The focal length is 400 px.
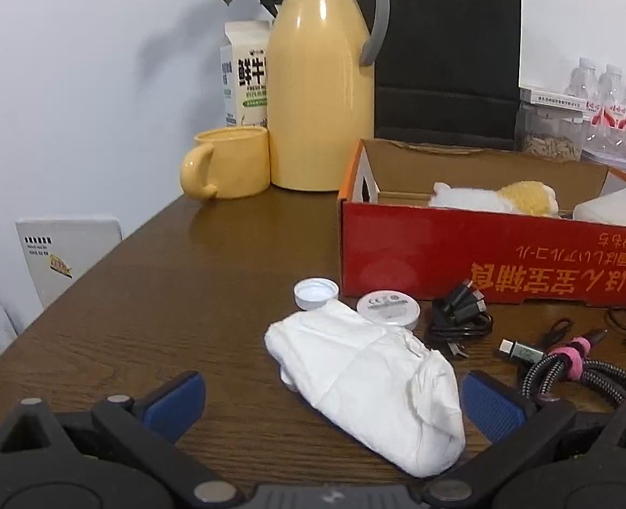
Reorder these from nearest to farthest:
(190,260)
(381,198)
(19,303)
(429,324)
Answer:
1. (429,324)
2. (190,260)
3. (381,198)
4. (19,303)

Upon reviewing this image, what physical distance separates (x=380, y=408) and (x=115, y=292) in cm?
23.4

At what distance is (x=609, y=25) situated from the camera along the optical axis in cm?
50.7

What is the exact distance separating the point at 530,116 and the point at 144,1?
74.9 centimetres

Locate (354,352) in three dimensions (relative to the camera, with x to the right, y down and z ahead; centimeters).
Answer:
(2.1, 5.0, 20.2)

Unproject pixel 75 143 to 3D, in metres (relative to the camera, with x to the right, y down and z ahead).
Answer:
(-0.570, -0.271, 0.820)

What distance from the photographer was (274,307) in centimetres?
27.5

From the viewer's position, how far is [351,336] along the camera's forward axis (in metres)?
0.213

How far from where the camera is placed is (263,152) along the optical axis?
0.493 metres

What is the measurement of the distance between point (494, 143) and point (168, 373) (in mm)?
552

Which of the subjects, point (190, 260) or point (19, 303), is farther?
point (19, 303)

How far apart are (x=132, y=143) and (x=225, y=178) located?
0.455 metres

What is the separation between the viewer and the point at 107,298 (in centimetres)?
29.3

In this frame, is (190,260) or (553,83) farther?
(553,83)

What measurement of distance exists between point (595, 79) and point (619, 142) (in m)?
0.122

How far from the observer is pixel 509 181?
43.4 cm

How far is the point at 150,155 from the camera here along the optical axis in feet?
2.632

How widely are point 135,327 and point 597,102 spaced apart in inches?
29.89

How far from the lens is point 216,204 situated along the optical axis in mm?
475

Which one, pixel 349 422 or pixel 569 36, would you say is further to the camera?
pixel 569 36

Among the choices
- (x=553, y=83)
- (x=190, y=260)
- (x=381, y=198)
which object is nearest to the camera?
(x=190, y=260)

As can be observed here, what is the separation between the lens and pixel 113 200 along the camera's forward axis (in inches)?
34.15

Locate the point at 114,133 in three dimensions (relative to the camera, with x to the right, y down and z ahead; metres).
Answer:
(-0.442, -0.273, 0.793)
